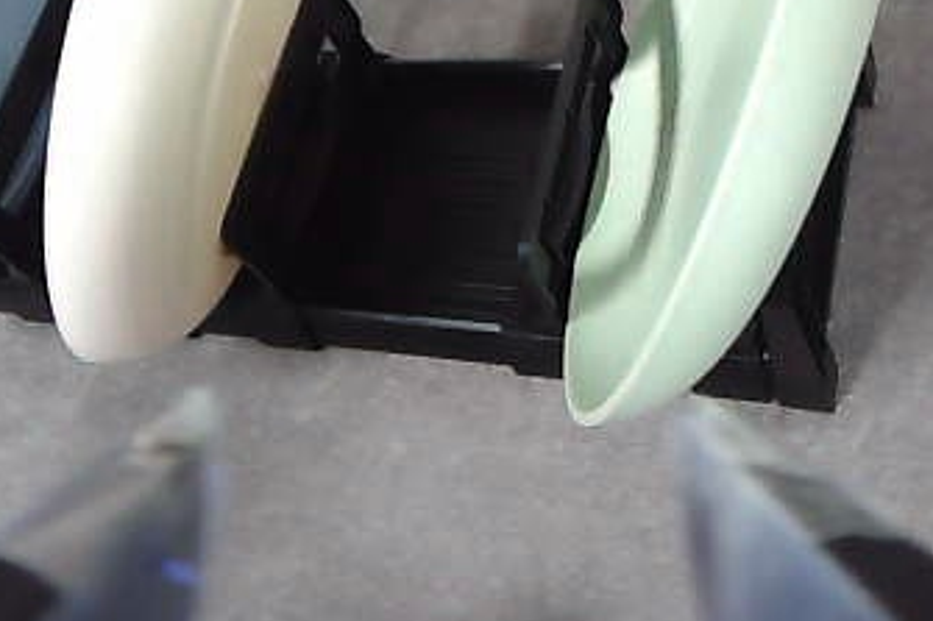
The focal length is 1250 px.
- To get my fingers lined up with the sage-green plate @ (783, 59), which way and how far do I move sideways, in cm?
- 6.2 centimetres to the right
- Depth to the sage-green plate, please. I need it in cm.
- 23.6 centimetres
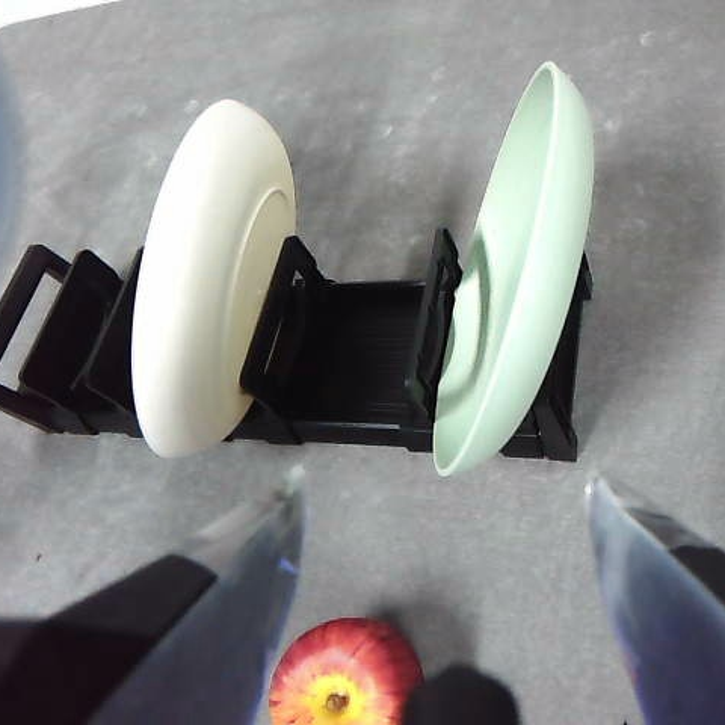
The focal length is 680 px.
- To get my fingers lined up with the apple, which way and how far do I move sideways, in cm?
- 4.4 centimetres to the left
- Depth to the plate @ (224, 212), please. I need it in cm.
- 30.6 centimetres
